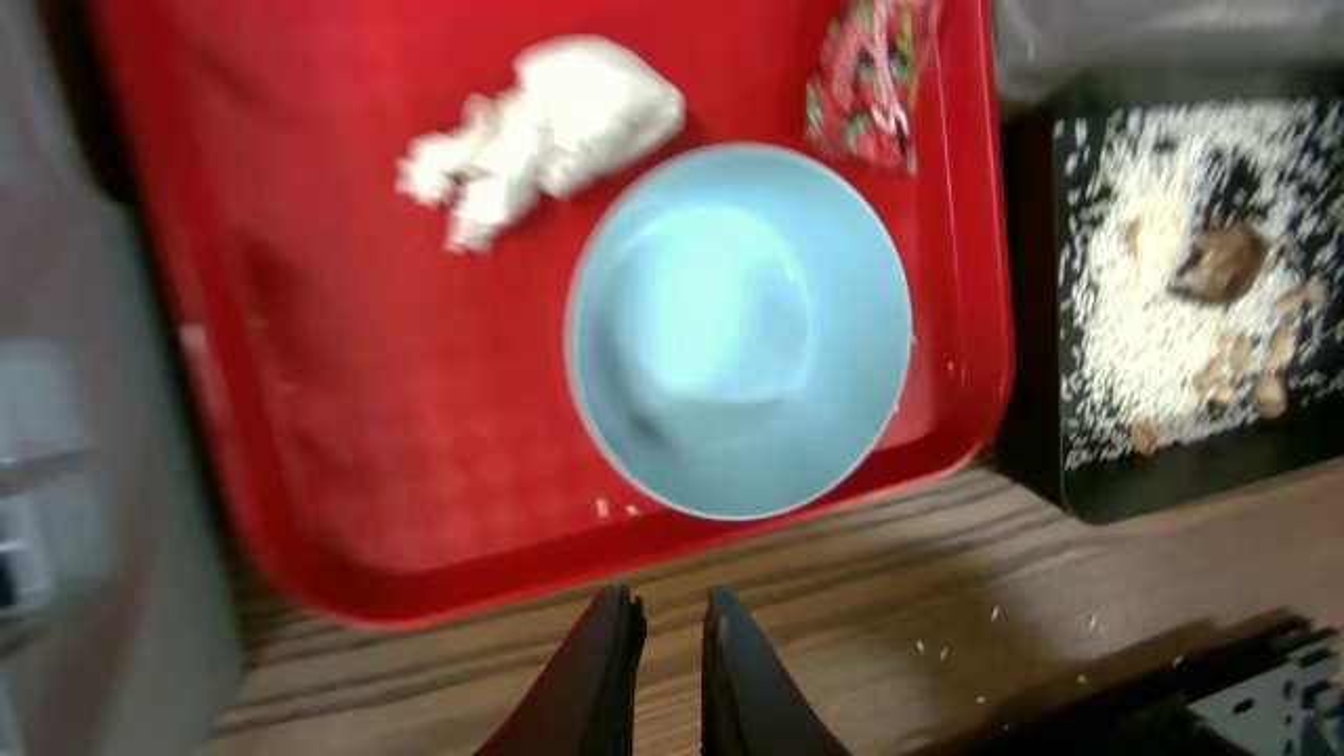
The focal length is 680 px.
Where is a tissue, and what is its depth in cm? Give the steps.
Pixel: (542, 129)
Opposite edges: (418, 200), (649, 66)
Span in the image = sqrt((649 - 418)^2 + (200 - 66)^2) = 267 px
Real span: about 8.4 cm
Depth = focal length * real span / span in the image = 680 * 8.4 / 267 = 21.4 cm
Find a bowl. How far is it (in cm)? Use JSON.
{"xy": [740, 326], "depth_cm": 26.3}
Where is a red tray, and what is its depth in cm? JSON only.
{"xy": [316, 421], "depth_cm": 22.4}
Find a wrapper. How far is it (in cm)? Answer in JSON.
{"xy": [872, 76], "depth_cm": 26.5}
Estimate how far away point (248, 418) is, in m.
0.213
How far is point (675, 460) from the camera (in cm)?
25.0
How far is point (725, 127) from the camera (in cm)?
25.4
